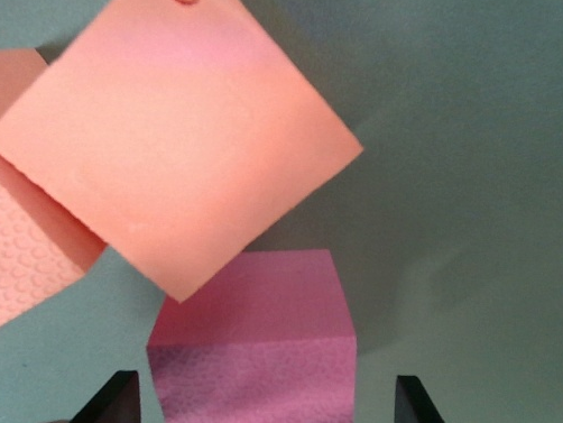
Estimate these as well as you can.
1. Which side of the frame, right or left, is free of the orange block at 173,129?
Right
2. If you pan a magnifier downward starting at the photo's top edge, which of the pinkish-red block at 252,357 or the orange block at 173,129 does it pass over first?
The orange block
3. After spinning the image half a turn, is the orange block at 173,129 on the right-hand side?
Yes
